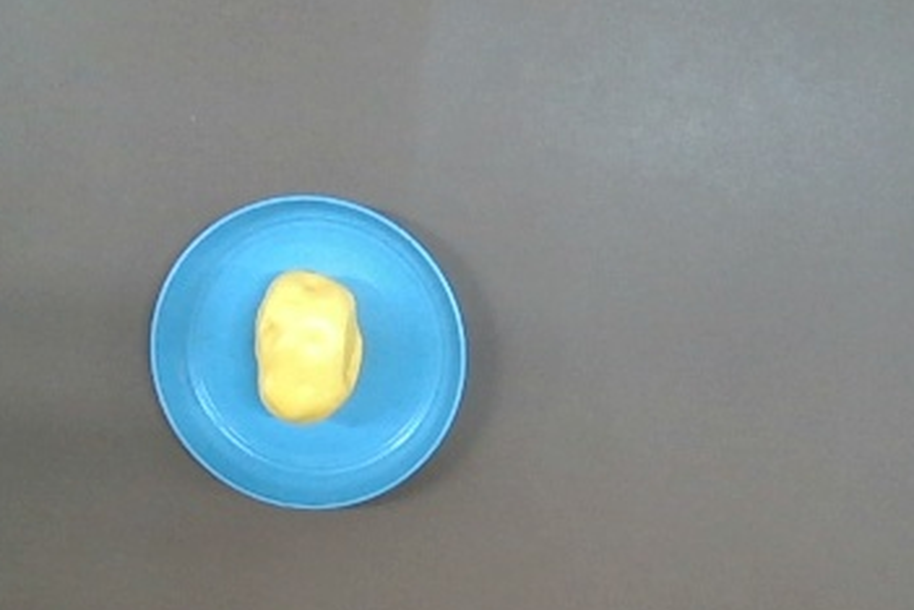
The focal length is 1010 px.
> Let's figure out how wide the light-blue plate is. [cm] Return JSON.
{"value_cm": 19.6}
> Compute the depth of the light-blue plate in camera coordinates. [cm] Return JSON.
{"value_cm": 65.0}
